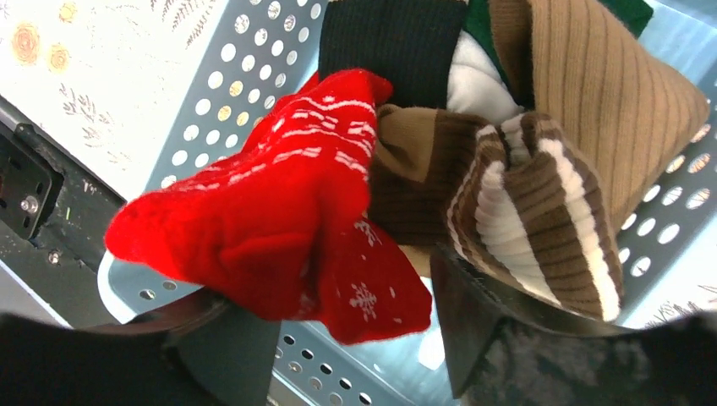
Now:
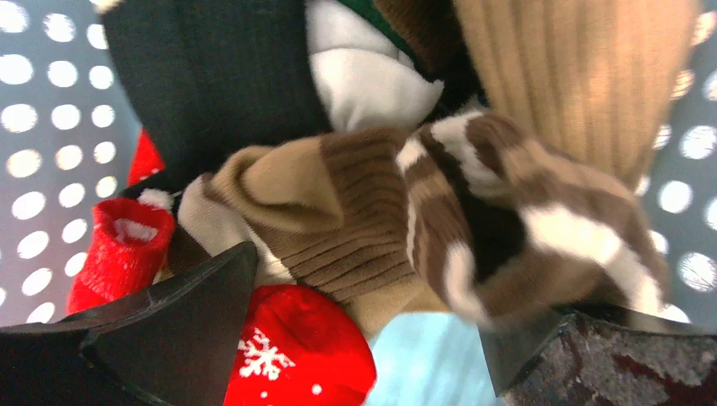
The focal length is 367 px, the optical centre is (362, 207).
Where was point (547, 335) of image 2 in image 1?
on the gripper
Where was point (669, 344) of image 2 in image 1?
on the gripper
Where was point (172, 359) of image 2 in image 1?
on the gripper
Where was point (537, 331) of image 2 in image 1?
on the gripper
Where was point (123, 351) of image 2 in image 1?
on the gripper
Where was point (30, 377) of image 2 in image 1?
on the gripper
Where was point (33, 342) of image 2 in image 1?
on the gripper
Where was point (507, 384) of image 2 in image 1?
on the gripper
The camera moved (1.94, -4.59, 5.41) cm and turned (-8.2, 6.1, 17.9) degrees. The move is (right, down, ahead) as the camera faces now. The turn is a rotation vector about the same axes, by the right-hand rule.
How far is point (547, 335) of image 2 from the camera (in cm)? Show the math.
Match in image 1: it moves with the camera, so can't triangulate
Estimated depth ≈ 8.3 cm
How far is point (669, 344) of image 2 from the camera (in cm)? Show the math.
Match in image 1: it moves with the camera, so can't triangulate
Estimated depth ≈ 5.0 cm
